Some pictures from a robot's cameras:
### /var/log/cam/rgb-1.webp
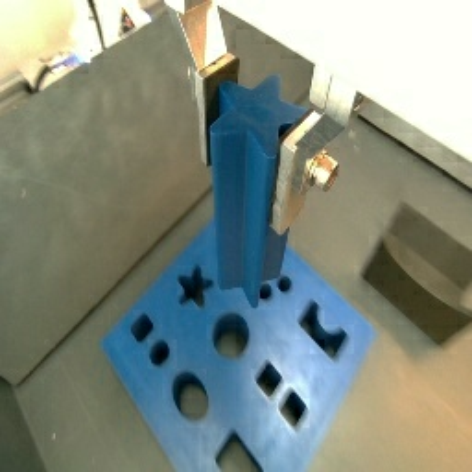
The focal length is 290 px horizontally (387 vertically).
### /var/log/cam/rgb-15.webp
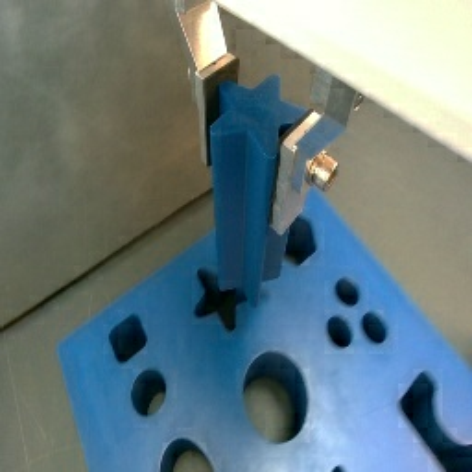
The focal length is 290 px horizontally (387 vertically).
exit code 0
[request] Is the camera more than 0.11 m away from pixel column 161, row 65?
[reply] yes
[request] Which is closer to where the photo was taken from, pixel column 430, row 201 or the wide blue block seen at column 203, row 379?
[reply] the wide blue block seen at column 203, row 379
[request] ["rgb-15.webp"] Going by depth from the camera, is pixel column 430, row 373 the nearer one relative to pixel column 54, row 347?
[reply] yes
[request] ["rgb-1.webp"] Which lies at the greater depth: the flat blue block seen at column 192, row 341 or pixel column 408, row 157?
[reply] pixel column 408, row 157
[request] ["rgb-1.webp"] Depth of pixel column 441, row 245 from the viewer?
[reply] roughly 0.422 m
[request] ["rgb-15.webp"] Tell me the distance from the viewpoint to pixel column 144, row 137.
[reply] roughly 0.288 m
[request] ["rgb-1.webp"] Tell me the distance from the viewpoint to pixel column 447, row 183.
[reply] roughly 0.501 m
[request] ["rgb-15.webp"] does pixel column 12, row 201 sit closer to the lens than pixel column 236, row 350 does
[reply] no
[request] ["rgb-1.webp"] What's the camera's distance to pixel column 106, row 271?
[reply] roughly 0.415 m
